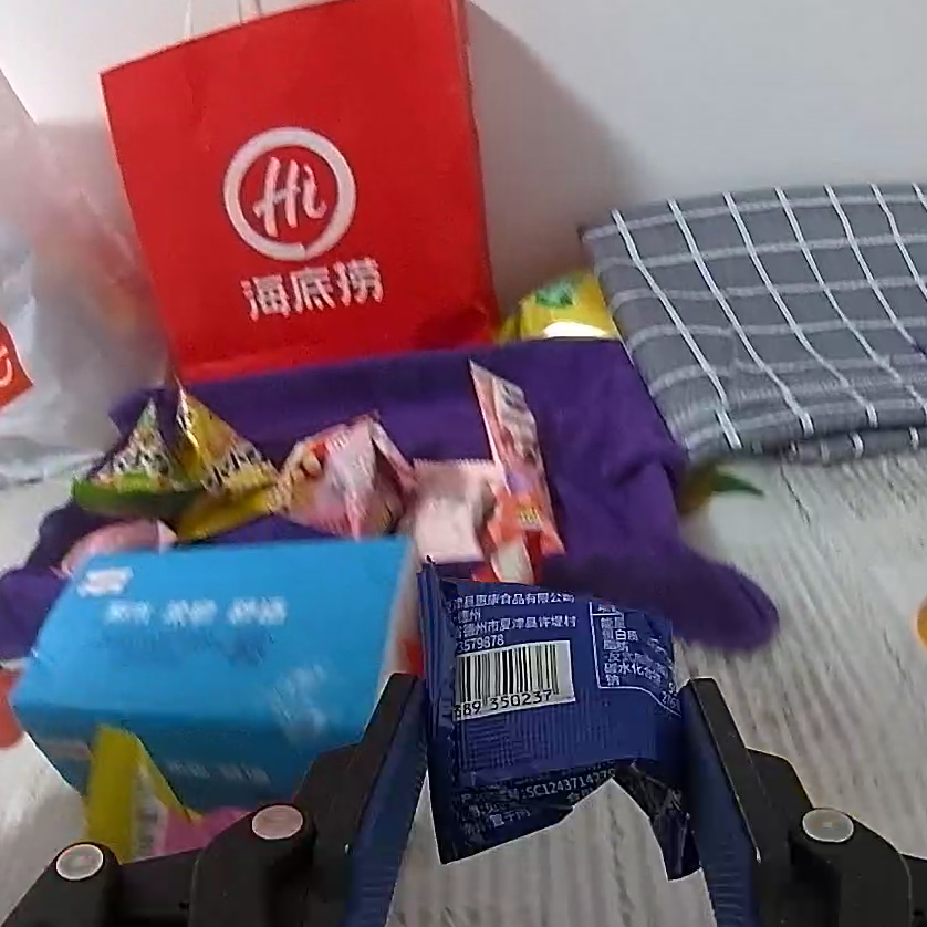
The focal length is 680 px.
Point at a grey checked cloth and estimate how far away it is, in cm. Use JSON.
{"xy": [825, 324], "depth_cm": 40.8}
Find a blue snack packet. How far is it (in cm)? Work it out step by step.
Position in the image: (549, 688)
Edge pixels: (429, 729), (679, 713)
Apparent span = √((679 - 429)² + (729 - 713)²) = 251 px
Physical span ≈ 4.1 cm
Distance from the camera = focal length · physical span / apparent span = 680 · 4.1 / 251 = 11.1 cm
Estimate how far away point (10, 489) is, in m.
0.41
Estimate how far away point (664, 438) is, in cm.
32.2
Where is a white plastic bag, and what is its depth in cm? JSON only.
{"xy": [8, 309], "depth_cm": 33.1}
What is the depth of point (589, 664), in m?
0.11
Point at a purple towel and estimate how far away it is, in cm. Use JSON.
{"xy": [616, 464], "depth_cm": 32.5}
